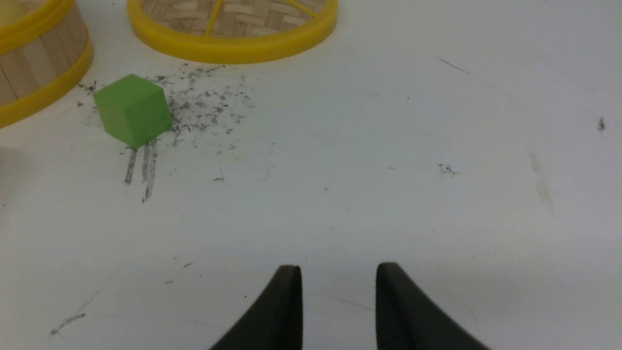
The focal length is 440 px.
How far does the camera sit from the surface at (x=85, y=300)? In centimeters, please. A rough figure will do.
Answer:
23 centimeters
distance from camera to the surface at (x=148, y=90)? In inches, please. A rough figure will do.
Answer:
12 inches
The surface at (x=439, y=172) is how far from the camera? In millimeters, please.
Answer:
310 millimeters
